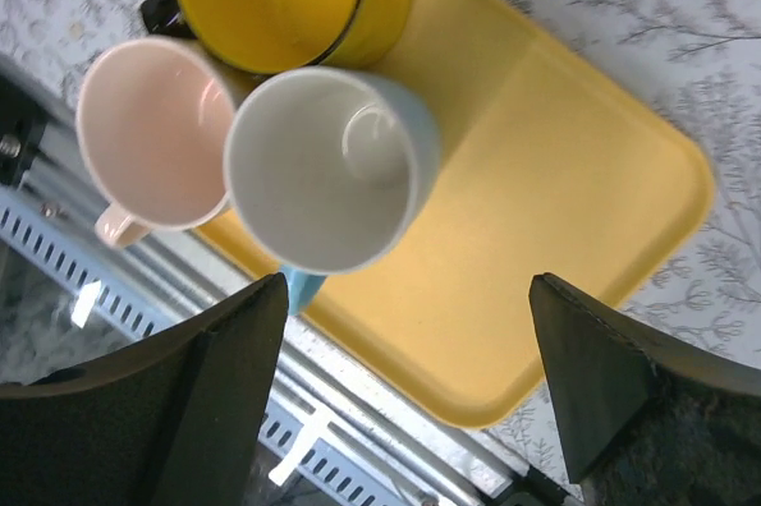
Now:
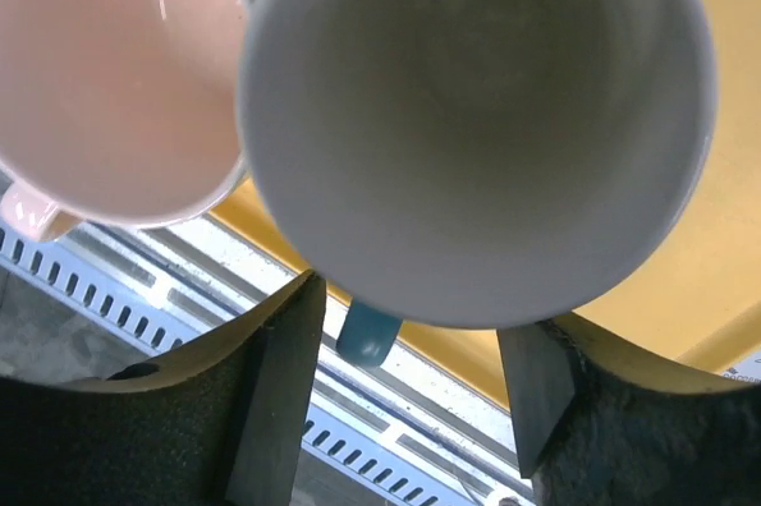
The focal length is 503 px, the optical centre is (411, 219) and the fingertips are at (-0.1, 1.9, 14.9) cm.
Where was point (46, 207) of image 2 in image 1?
[122, 222]
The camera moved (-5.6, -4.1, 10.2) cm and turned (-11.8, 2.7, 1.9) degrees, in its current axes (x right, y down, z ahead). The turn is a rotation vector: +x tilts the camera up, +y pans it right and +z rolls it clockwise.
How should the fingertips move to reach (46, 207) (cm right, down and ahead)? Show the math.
Match in image 1: (122, 222)
Lens distortion: small
With the camera's turn undone = (122, 222) rotated by (11.8, -2.7, -1.9) degrees = (82, 126)
Parallax in y = 126 - 207 = -81 px
Pixels from centre = 126 - 219 = -93 px
Depth = (focal length * move down - pixels from centre * move ahead) / parallax = (503 * (-4.1) - (-93) * 10.2) / (-81) = (-2062.3 - (-948.6)) / (-81) = -1113.7 / (-81) = 13.7 cm
Right of the camera: about -10.1 cm
Down from the camera: about -0.3 cm
Offset = (right, down, depth) - fingertips = (-10.1, -0.3, 13.7) - (-0.1, 1.9, 14.9) = (-10.0, -2.2, -1.2) cm
Between the fingers? no
